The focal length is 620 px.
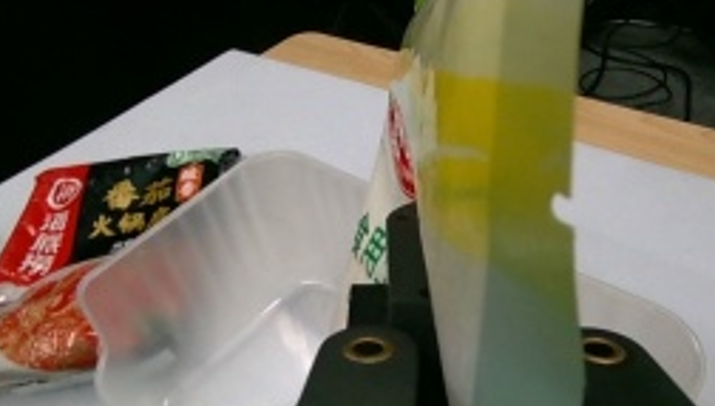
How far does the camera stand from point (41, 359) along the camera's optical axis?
332mm

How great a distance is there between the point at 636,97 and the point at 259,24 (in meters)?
0.98

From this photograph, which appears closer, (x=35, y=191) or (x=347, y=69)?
(x=35, y=191)

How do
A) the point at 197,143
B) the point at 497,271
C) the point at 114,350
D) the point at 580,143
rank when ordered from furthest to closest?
the point at 197,143
the point at 580,143
the point at 114,350
the point at 497,271

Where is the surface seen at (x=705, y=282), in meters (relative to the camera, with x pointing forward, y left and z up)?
(0.321, -0.188, -0.043)

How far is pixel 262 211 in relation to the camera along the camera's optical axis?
13.28 inches

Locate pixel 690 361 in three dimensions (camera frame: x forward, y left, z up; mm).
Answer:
(190, -107, -51)

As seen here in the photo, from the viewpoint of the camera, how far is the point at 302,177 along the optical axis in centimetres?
32.3

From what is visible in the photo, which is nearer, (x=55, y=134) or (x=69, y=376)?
(x=69, y=376)

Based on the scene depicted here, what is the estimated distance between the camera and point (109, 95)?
3.924ft

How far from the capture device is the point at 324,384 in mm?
70

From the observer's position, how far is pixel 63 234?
0.43 meters

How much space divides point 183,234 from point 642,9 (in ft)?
6.39

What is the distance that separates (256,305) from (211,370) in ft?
0.14

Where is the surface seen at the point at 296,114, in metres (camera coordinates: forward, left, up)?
(0.538, 0.052, 0.075)

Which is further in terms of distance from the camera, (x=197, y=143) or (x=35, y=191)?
(x=197, y=143)

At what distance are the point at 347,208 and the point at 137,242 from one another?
100mm

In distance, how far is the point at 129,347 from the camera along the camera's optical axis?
0.31 metres

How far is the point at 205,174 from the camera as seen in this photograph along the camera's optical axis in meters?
0.44

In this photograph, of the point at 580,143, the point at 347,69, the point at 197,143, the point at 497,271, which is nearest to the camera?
the point at 497,271

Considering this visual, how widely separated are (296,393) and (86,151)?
0.35 meters

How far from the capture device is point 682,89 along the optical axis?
5.208 feet

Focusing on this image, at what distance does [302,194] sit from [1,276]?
0.702ft
